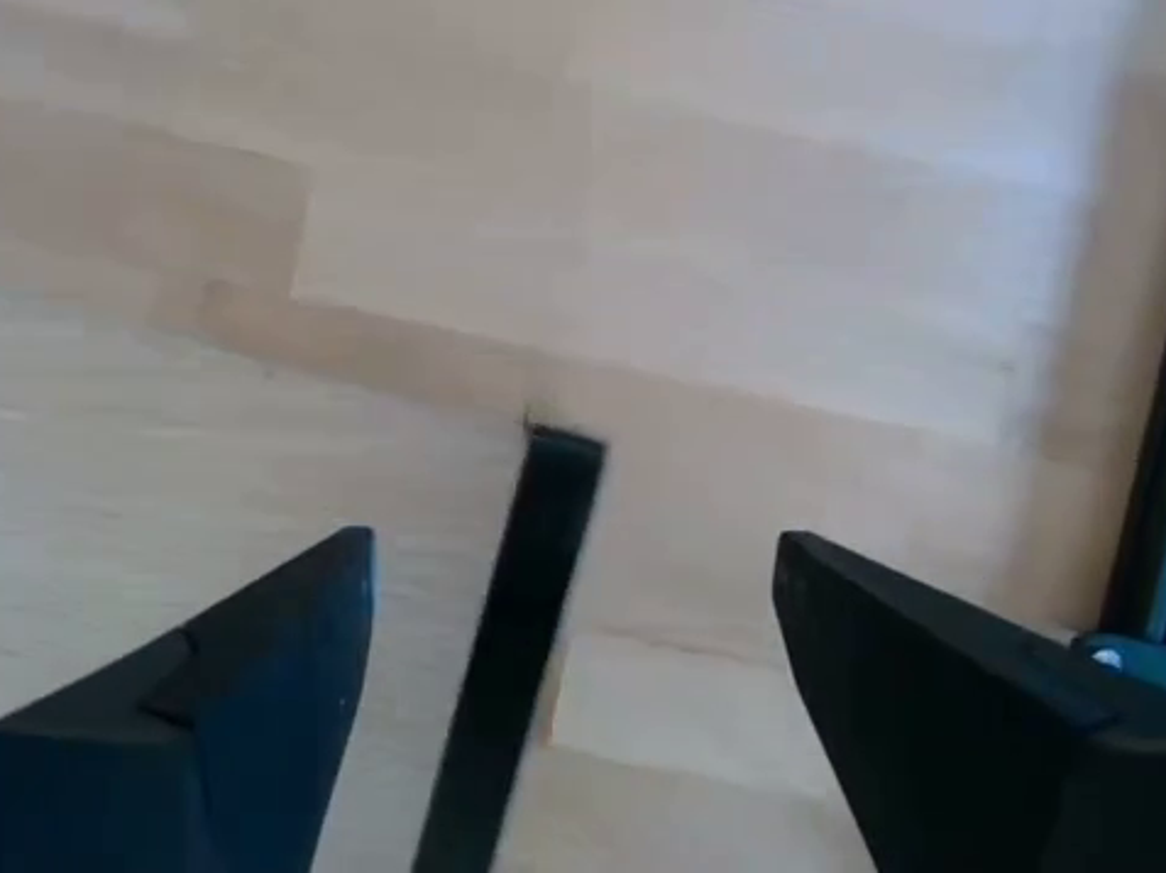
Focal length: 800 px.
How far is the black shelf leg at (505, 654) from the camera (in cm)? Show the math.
Real span ≈ 2.9 cm
Opposite edges: (472, 646), (548, 666)
Apparent span = √((548 - 472)² + (666 - 646)²) = 79 px
Distance from the camera = focal length · real span / apparent span = 800 · 2.9 / 79 = 29.4 cm
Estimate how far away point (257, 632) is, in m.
0.073
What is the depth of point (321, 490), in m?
0.288
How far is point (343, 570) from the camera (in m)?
0.090
